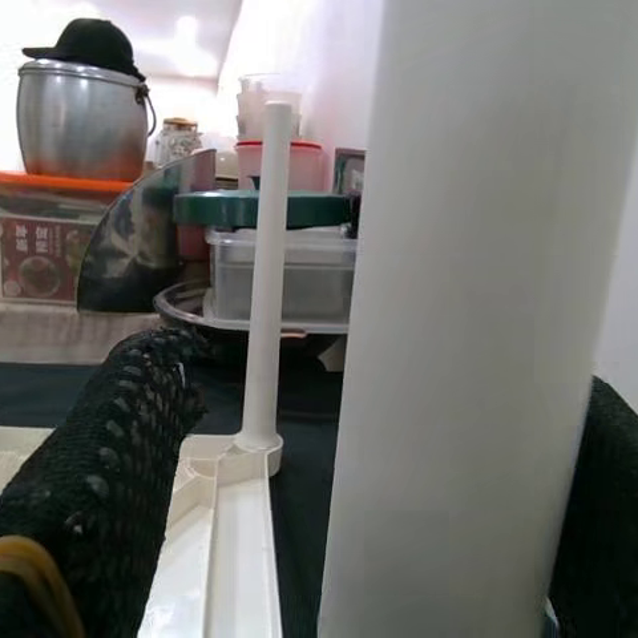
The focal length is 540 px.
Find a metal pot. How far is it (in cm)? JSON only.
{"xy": [80, 113], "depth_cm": 107.5}
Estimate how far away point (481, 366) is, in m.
0.064
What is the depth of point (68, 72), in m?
1.049
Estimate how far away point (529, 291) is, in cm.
6.1
